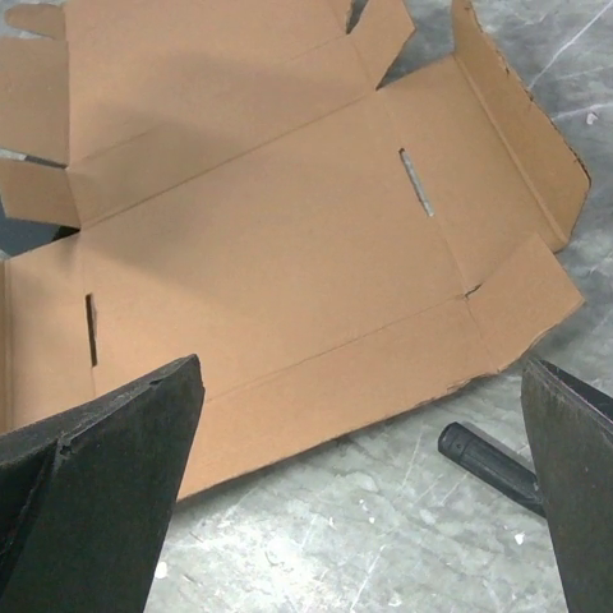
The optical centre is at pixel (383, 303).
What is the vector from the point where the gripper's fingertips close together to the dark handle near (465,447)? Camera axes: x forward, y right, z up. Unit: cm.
(14.1, 4.9, -5.7)

